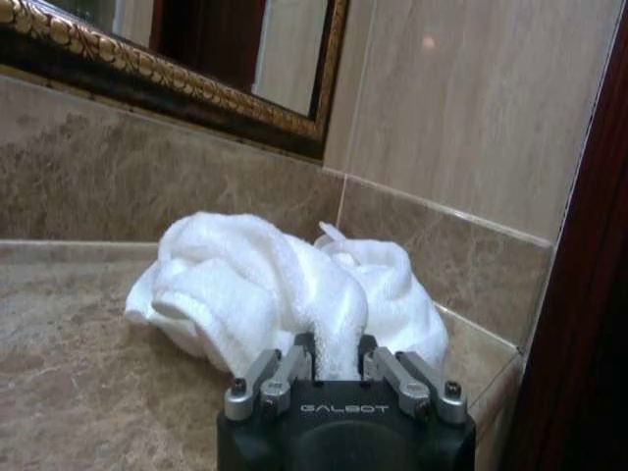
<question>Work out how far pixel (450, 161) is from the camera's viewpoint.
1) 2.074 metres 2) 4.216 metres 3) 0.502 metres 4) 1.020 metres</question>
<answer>3</answer>
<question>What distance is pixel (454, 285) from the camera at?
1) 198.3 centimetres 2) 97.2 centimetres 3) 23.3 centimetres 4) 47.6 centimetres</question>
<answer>4</answer>
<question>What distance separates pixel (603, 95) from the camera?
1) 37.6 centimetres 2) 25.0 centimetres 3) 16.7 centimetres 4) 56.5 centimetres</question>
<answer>1</answer>
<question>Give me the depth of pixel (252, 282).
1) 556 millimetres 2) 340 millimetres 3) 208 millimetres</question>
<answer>3</answer>
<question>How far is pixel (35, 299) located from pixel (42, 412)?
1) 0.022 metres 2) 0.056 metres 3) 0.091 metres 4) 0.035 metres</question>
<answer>3</answer>
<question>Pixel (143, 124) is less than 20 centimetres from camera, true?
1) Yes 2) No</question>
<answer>2</answer>
